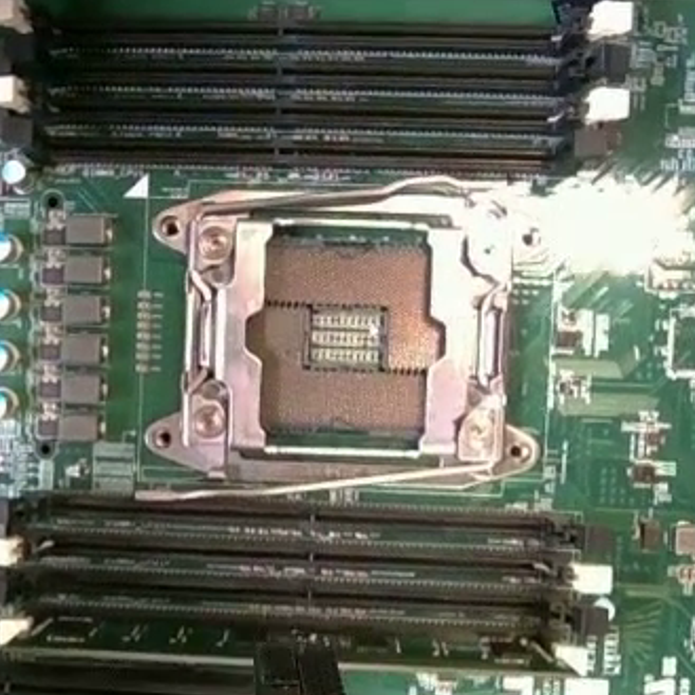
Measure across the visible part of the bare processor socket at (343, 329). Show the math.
True size ≈ 8.2 cm
Opposite edges: (188, 334), (508, 324)
Apparent size = sqrt((508 - 188)^2 + (334 - 324)^2) = 320 px
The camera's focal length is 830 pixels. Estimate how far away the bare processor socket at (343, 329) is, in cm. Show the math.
Depth = focal length * true size / apparent size = 830 * 8.2 / 320 = 21.3 cm
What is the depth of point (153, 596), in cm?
22.1
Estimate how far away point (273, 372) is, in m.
0.217
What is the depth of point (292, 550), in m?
0.218
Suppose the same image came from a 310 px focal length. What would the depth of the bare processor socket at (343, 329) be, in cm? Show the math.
Depth = focal length * true size / apparent size = 310 * 8.2 / 320 = 7.9 cm
